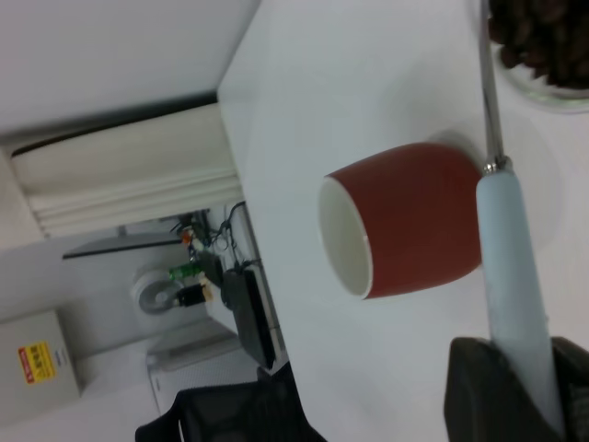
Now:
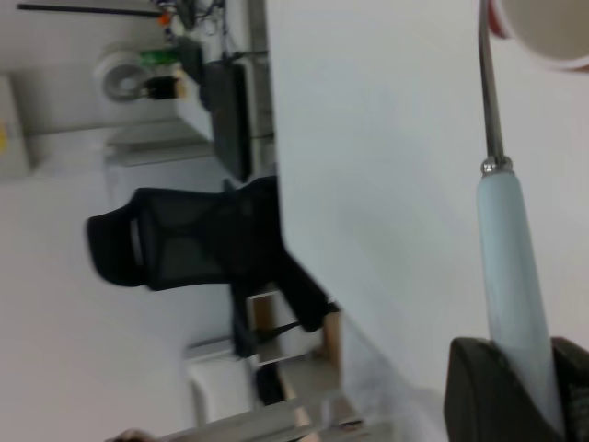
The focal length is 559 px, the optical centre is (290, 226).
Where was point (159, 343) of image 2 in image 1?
out of view
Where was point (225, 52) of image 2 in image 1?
[236, 262]
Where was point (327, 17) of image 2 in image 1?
[291, 244]
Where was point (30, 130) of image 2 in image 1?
[77, 354]
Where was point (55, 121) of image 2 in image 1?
[99, 342]
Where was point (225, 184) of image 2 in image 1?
[259, 372]
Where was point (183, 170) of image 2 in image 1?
[220, 366]
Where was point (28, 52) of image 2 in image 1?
[72, 286]
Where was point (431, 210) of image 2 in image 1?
[380, 373]
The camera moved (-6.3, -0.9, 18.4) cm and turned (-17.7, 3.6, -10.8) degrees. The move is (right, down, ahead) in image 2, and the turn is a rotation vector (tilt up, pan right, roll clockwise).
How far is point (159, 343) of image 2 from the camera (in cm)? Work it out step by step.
Same point in image 1: out of view, so can't triangulate
Estimated depth ≈ 312.3 cm
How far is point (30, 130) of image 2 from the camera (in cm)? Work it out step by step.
Same point in image 1: (77, 354)
Lens distortion: small
With the camera's turn undone = (77, 354) rotated by (17.7, -3.6, 10.8) degrees = (34, 135)
Disparity in y = 135 − 130 = 5 px, too small to triangulate
Estimated depth ≈ 283.2 cm
